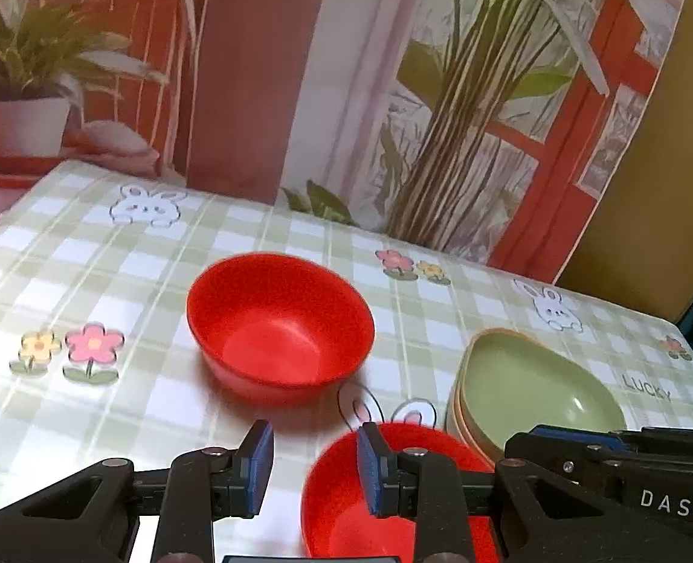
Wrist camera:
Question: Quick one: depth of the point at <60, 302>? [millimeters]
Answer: It's roughly 269 millimeters from the lens.

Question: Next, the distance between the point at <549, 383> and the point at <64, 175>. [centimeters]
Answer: Best guess: 49.7 centimeters.

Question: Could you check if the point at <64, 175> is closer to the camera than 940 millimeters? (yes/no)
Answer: Yes.

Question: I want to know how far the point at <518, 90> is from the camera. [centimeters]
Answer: Roughly 39.8 centimeters.

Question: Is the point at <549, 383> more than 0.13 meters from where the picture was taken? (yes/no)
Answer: Yes.

